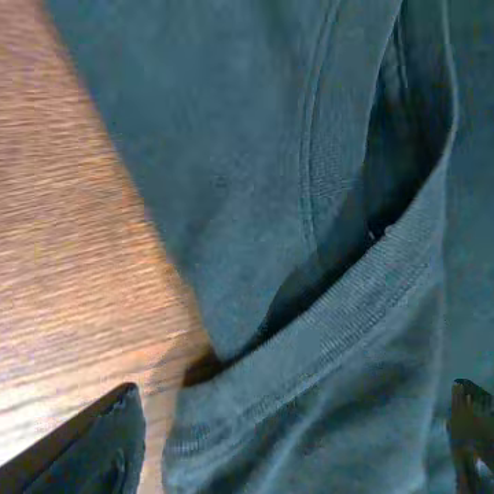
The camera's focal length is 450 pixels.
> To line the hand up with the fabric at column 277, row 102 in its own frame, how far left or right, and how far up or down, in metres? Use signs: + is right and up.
-0.007, 0.050
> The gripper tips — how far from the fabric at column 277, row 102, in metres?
0.103
